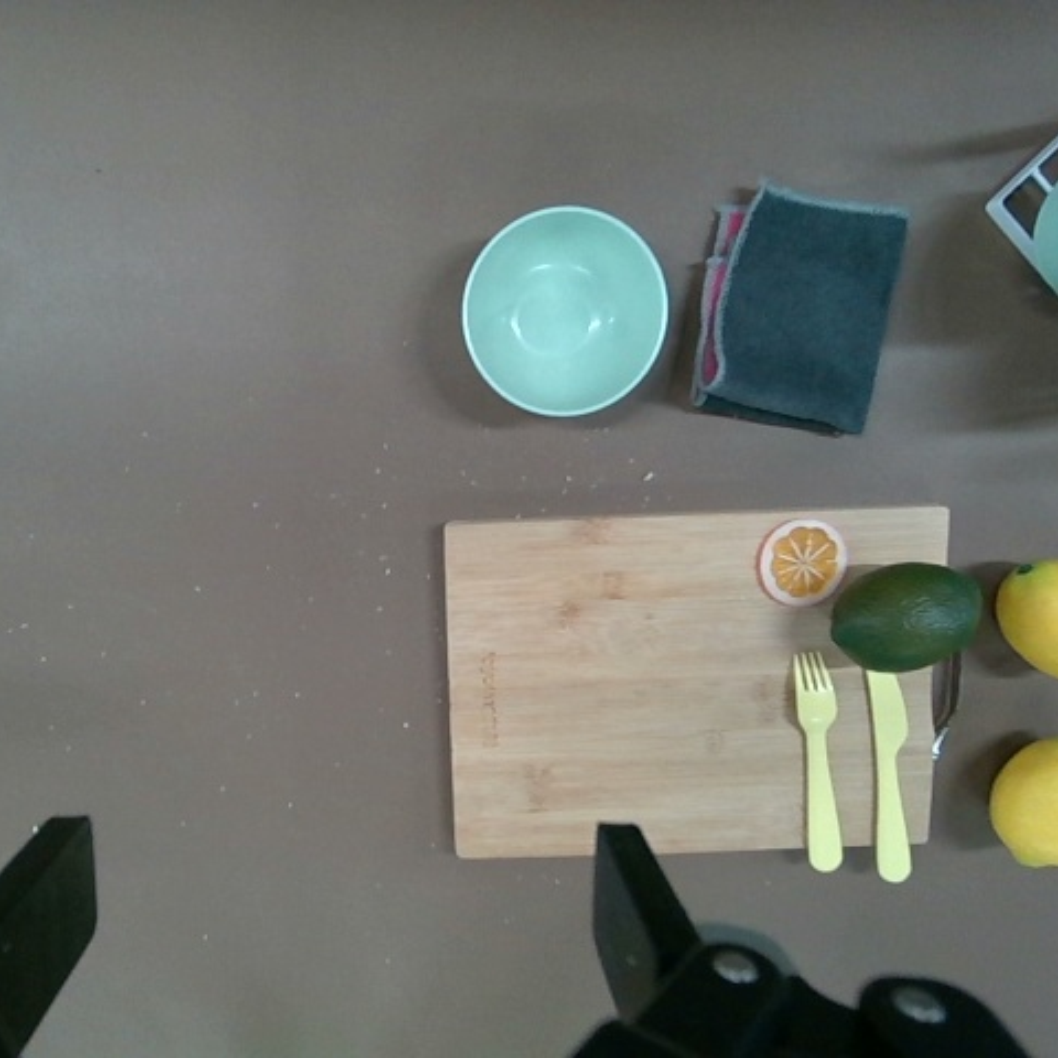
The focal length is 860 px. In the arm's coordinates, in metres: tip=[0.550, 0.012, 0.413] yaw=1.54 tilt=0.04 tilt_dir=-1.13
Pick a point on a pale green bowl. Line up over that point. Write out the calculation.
Pale green bowl: pixel (567, 296)
Where the gripper would land: (410, 537)
Error right in the image ≈ 0.099 m
Error up in the image ≈ 0.154 m
Image right, in the arm's axes = (cos(yaw), sin(yaw)) = (cos(1.54), sin(1.54)) = (0.031, 1.000)
Image up, in the arm's axes = (-sin(yaw), cos(yaw)) = (-1.000, 0.031)
Move = error right × image right + error up × image up = 0.099 × (0.031, 1.000) + 0.154 × (-1.000, 0.031) = (-0.151, 0.104) m
Goal = tip + move = (0.550, 0.012) + (-0.151, 0.104) = (0.399, 0.116) m
Length of the move = √((-0.151)² + 0.104²) = 0.183 m
Lined up before moving (within 0.02 m)? 0.183 ≥ 0.02, so no
